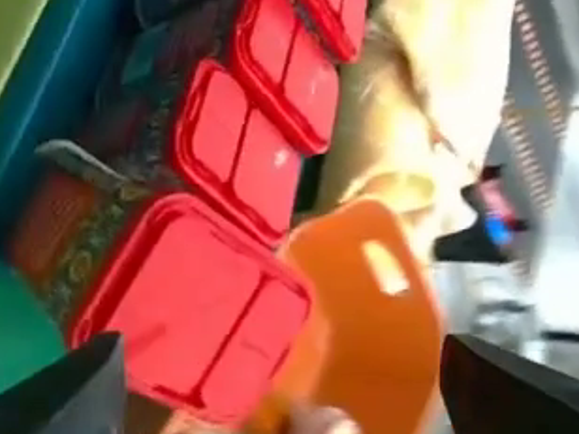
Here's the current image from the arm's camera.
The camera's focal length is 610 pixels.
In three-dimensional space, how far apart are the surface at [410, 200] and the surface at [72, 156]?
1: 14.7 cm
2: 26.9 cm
2
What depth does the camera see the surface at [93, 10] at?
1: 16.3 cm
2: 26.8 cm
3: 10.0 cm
2
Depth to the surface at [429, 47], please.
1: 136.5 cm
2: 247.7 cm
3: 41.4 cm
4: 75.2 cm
3
